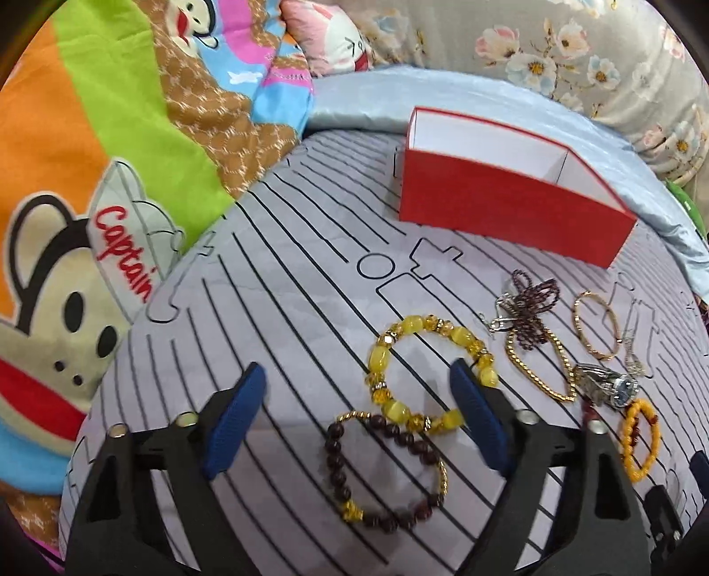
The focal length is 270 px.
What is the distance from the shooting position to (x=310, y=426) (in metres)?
0.12

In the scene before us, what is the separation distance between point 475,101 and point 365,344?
65.3 centimetres

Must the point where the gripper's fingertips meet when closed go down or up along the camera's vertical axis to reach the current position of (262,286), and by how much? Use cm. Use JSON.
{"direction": "up", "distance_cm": 3.6}

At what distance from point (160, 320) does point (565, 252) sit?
338 mm

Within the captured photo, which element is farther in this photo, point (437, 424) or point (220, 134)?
point (220, 134)

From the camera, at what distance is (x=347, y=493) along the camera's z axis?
98 millimetres

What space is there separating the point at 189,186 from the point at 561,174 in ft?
1.52

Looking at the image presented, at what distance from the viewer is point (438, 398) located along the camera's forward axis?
5.11 inches

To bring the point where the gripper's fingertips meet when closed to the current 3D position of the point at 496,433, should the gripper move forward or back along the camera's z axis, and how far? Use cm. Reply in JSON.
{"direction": "back", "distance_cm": 6.7}

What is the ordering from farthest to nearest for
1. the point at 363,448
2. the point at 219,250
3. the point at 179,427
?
1. the point at 219,250
2. the point at 363,448
3. the point at 179,427

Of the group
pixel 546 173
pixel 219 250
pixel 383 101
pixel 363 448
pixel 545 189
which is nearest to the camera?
pixel 363 448

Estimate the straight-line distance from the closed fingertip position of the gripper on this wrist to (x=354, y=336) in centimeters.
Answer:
2.4

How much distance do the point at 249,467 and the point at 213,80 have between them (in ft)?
1.52

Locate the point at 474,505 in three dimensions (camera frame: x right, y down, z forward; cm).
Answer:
(5.8, 10.5, 9.1)

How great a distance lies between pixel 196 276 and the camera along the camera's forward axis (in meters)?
0.18

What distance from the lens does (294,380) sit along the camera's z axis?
0.447 ft

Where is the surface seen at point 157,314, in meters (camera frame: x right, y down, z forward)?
(-0.143, 0.019, 0.160)

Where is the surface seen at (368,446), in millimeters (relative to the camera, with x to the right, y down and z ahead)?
(7, 76, 115)

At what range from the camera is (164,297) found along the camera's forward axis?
0.17m

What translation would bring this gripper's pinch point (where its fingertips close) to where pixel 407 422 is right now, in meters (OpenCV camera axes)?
(0.026, 0.031, -0.010)

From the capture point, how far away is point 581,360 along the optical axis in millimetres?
135

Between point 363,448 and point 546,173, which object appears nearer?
point 363,448

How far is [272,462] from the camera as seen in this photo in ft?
0.36

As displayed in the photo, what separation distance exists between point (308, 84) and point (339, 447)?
56.0 cm

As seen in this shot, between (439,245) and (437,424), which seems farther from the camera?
(439,245)

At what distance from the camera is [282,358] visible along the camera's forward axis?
0.473 ft

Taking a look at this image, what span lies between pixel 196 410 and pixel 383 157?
1.054 feet
